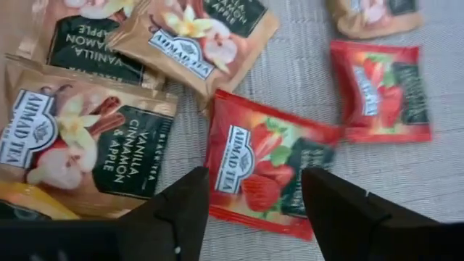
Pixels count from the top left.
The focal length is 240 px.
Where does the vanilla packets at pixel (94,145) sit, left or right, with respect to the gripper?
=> left
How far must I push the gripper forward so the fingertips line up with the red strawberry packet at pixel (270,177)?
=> about 13 mm
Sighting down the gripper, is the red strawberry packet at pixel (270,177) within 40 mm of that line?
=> yes
